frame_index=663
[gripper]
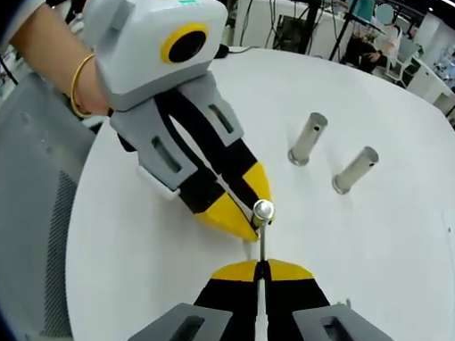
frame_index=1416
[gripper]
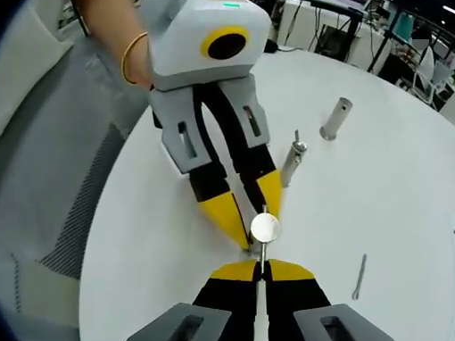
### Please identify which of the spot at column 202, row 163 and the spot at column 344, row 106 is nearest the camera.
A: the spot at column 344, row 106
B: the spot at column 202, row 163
B

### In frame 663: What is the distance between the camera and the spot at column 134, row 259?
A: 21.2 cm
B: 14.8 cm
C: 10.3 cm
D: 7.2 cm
B

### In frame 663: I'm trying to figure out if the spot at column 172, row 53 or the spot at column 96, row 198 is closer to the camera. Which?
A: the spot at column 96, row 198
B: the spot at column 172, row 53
B

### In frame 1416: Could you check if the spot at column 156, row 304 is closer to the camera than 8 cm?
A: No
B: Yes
A

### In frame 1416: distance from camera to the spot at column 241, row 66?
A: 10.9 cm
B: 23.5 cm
A

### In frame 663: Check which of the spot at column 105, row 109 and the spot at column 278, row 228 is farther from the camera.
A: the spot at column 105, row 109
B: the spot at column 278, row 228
B

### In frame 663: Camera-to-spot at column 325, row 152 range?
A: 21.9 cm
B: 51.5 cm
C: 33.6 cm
A

